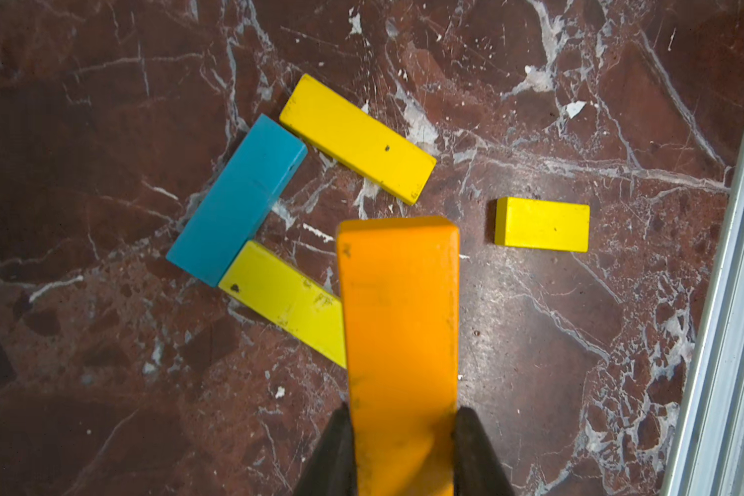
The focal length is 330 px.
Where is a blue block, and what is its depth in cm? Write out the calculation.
Pixel: (237, 202)
Edge pixels: (190, 273), (287, 131)
Apparent size = √((287 − 190)² + (273 − 131)²) = 172 px
Actual size ≈ 9.0 cm
Depth = focal length × actual size ÷ apparent size = 330 × 9.0 ÷ 172 = 17.3 cm
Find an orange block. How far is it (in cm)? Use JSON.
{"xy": [401, 311], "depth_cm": 7.8}
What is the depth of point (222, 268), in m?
0.183
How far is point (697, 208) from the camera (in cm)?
25.9
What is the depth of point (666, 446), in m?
0.253
